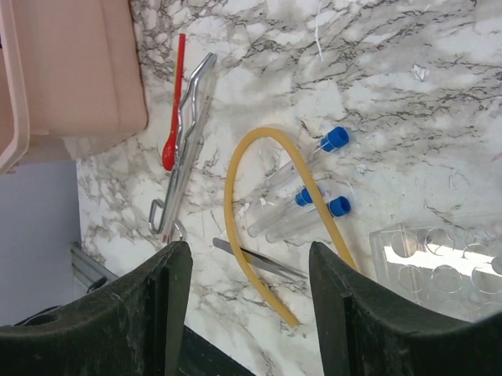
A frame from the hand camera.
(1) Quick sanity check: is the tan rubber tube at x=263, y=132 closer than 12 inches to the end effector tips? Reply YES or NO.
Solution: YES
